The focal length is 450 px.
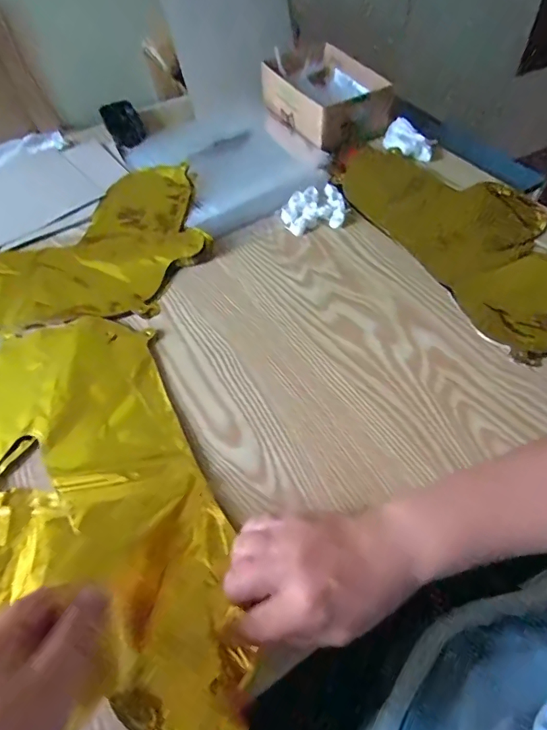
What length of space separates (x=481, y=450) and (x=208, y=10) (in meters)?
0.744

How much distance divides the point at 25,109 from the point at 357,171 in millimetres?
527

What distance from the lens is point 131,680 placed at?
0.271 metres

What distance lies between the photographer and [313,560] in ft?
0.905

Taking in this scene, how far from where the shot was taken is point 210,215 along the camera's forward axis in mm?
581

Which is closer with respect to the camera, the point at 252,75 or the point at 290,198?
the point at 290,198

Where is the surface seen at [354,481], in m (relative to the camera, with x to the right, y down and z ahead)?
(0.069, 0.098, 0.378)

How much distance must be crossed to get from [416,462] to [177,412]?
8.66 inches

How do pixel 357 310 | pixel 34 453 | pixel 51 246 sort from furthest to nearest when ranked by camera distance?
pixel 51 246 > pixel 357 310 > pixel 34 453

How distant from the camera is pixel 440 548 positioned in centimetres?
28.6

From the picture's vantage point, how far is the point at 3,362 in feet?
1.534

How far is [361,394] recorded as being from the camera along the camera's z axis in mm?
431

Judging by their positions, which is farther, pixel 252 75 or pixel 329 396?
pixel 252 75

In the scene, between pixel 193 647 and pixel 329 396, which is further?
pixel 329 396

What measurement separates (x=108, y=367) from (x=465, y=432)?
345 mm

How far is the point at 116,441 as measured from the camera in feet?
1.338

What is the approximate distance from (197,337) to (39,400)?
0.533ft

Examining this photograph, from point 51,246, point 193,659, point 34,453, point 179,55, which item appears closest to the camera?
point 193,659

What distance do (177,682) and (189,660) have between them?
0.044 feet

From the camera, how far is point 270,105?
733 millimetres

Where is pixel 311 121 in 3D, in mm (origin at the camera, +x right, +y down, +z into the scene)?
(57, -353, 654)

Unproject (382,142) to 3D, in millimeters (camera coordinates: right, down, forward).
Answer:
(167, -339, 685)

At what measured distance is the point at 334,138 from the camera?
634mm
